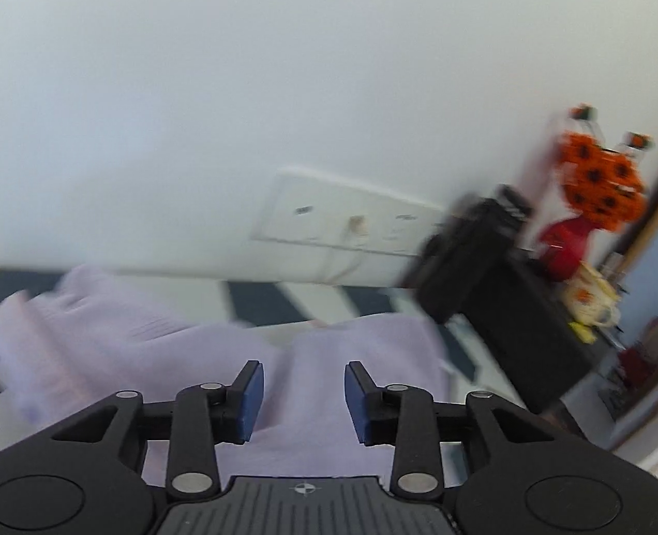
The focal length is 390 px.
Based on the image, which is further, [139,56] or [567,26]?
[567,26]

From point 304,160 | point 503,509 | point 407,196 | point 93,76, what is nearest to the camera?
point 503,509

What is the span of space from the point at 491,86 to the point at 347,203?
0.261 metres

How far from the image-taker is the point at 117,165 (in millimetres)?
309

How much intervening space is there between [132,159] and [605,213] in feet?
2.323

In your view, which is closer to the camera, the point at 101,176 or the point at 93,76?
the point at 93,76

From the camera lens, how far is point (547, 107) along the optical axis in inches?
20.69

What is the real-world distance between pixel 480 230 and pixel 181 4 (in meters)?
0.480

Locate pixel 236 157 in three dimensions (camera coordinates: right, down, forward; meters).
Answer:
(-0.091, -0.110, 0.368)

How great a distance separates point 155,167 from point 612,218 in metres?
0.698

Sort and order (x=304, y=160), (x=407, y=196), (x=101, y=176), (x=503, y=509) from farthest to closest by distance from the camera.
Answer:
1. (x=407, y=196)
2. (x=304, y=160)
3. (x=101, y=176)
4. (x=503, y=509)

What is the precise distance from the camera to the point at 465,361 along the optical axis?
0.573 m

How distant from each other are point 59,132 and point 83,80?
0.052 m

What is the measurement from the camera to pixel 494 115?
48.8 centimetres

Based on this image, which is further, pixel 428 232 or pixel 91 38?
pixel 428 232

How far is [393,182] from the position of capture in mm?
489

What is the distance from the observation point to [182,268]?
16.58 inches

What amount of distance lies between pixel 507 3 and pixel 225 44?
0.358m

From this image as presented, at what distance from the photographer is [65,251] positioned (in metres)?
0.331

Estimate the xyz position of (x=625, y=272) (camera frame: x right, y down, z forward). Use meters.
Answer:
(1.183, 0.010, 1.196)

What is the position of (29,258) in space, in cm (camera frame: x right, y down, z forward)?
(-30.9, -1.2, 31.0)

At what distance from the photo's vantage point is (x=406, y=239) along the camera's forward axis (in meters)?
0.574

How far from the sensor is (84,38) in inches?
8.66
